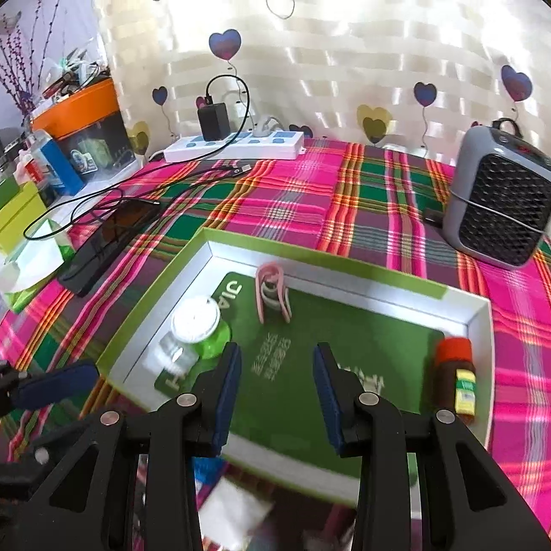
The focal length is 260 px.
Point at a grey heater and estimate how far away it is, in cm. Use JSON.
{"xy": [487, 203], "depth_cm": 16.3}
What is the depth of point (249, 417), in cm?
14.6
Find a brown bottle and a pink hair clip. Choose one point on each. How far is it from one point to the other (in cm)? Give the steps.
Brown bottle: at (454, 368), depth ≈ 12.1 cm
Pink hair clip: at (270, 289), depth ≈ 19.1 cm
Offset across the image ≈ 11.8 cm
Depth offset = 19.1 - 12.1 = 7.0 cm
Straight-line distance = √(offset across the image² + depth offset²) = √(11.8² + 7.0²) = 13.7 cm
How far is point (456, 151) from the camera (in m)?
0.33
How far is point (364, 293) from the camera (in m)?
0.19
